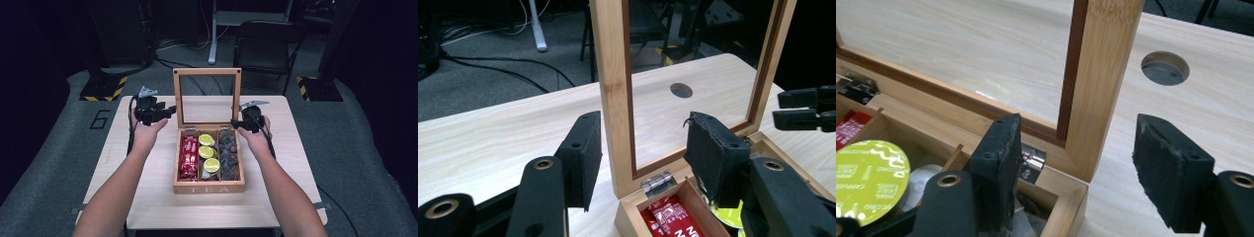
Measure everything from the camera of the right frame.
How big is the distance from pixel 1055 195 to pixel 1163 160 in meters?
0.08

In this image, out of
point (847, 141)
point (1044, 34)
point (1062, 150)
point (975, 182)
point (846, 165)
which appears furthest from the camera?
point (1044, 34)

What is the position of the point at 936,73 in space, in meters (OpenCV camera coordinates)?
(-0.123, -0.052, 0.303)

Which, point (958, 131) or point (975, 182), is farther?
point (958, 131)

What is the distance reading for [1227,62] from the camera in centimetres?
27.3

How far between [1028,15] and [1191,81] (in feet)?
0.71

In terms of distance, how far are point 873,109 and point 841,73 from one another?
0.05 meters

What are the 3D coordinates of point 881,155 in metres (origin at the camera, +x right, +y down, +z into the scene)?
(-0.101, 0.023, 0.166)

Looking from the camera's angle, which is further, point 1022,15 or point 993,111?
point 1022,15

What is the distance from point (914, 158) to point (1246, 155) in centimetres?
28.0

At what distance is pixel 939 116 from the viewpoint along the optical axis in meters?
0.17

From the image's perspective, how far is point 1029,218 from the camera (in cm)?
15.2

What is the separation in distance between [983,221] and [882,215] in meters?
0.11

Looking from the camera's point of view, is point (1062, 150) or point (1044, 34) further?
point (1044, 34)

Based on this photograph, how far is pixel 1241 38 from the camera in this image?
0.952 feet

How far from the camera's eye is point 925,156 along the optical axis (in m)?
0.23

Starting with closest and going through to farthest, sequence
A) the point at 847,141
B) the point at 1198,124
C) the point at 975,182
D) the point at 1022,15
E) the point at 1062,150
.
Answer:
the point at 975,182, the point at 1062,150, the point at 847,141, the point at 1198,124, the point at 1022,15

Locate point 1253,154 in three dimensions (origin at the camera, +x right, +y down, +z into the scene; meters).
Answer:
(0.178, 0.031, 0.216)

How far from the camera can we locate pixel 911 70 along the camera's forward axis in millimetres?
180

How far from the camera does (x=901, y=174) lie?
16.2cm

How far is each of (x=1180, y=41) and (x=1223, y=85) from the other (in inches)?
2.79

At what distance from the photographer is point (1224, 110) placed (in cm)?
24.2

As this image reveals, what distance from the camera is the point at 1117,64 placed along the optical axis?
0.330 feet
